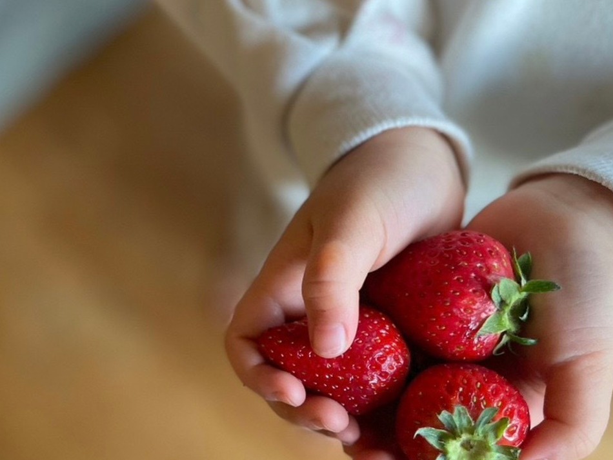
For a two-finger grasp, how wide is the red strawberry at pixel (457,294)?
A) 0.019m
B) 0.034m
B
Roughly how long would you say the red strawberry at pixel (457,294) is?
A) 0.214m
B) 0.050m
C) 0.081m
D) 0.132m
B
